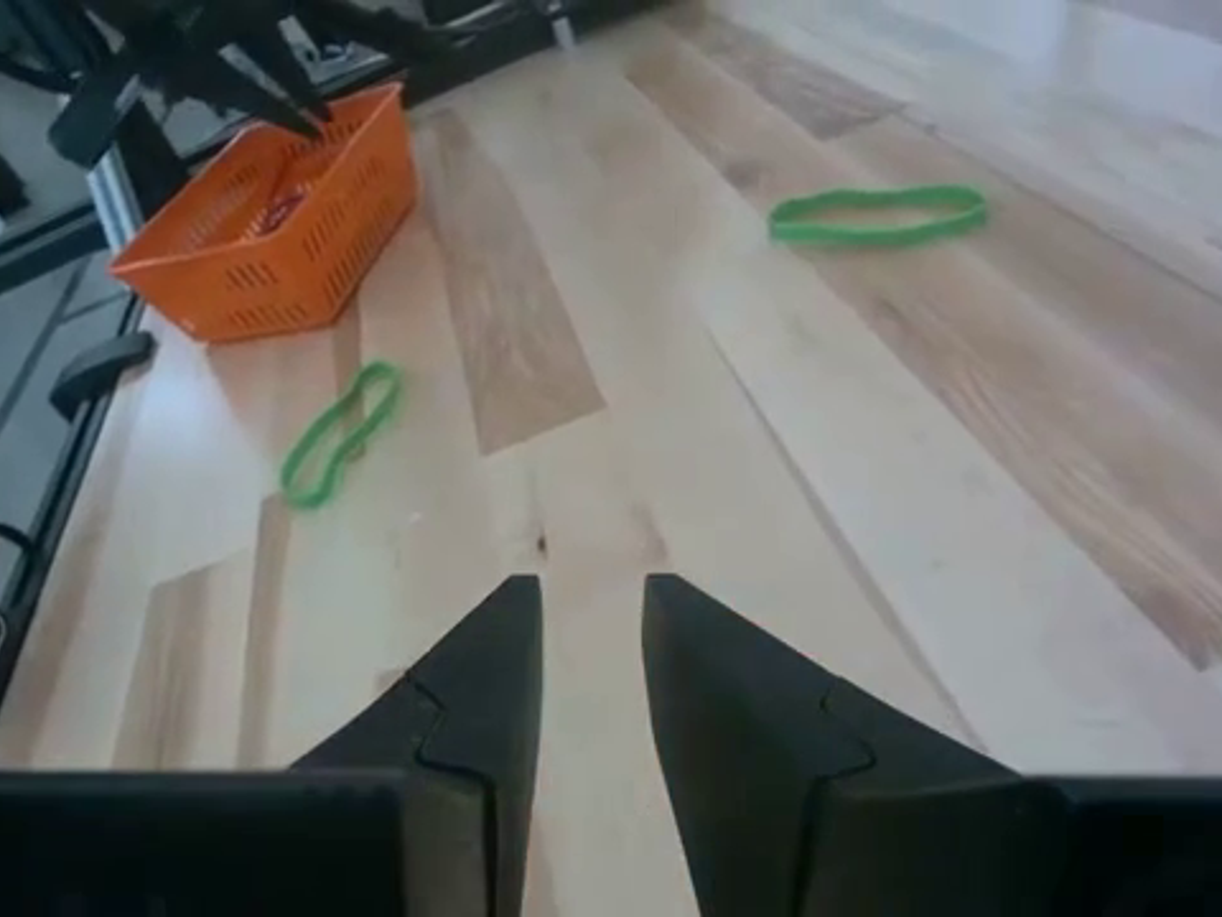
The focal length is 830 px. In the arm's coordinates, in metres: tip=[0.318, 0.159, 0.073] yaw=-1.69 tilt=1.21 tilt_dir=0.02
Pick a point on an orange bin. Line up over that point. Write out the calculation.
Orange bin: pixel (243, 271)
Spot straight below the gripper: (715, 870)
Gap right in the picture ~ -0.159 m
Gap up in the picture ~ 0.262 m
Picture right, in the arm's axes = (cos(yaw), sin(yaw)) = (cos(-1.69), sin(-1.69)) = (-0.119, -0.993)
Picture up, in the arm's axes = (-sin(yaw), cos(yaw)) = (0.993, -0.119)
Move = gap right * picture right + gap up * picture up = -0.159 * (-0.119, -0.993) + 0.262 * (0.993, -0.119) = (0.279, 0.127) m
New position = tip + move = (0.318, 0.159) + (0.279, 0.127) = (0.597, 0.286) m
Distance to move = sqrt(0.279**2 + 0.127**2) = 0.307 m
Already lined up (within 0.02 m)? 0.307 >= 0.02, so no
